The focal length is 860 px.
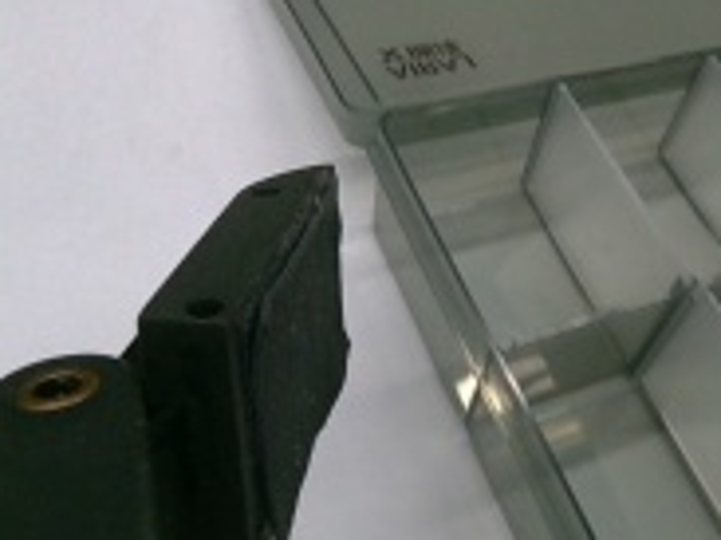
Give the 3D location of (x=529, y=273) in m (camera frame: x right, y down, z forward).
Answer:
(0.045, 0.001, 0.225)

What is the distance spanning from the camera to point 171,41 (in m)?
0.265

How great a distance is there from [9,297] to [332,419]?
7.9 cm

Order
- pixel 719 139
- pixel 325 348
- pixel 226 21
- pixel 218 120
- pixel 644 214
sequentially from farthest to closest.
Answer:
pixel 226 21 → pixel 218 120 → pixel 719 139 → pixel 644 214 → pixel 325 348

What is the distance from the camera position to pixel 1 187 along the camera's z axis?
0.230 m

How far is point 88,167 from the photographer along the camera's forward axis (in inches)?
9.28

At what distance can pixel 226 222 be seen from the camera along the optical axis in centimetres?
9.5

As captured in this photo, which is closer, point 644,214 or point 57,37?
point 644,214

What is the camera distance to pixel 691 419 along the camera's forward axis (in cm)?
18.9

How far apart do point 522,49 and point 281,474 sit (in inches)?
8.43

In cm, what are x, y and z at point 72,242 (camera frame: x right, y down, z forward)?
(-6.8, -0.7, 22.2)

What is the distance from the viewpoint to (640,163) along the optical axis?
250mm

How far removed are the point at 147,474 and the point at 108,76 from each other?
0.207 metres

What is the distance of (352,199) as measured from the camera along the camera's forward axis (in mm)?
236

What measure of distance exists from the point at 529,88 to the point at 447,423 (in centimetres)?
8.4

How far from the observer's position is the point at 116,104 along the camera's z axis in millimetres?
249

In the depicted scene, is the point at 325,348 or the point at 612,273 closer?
the point at 325,348

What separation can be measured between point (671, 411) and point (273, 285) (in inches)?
5.58

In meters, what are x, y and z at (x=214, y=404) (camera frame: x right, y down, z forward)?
(-0.012, 0.012, 0.078)

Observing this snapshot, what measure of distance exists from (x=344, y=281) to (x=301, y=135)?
5.0 centimetres

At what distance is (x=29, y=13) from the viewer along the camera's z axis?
0.265m

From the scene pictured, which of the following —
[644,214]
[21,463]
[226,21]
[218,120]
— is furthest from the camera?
[226,21]
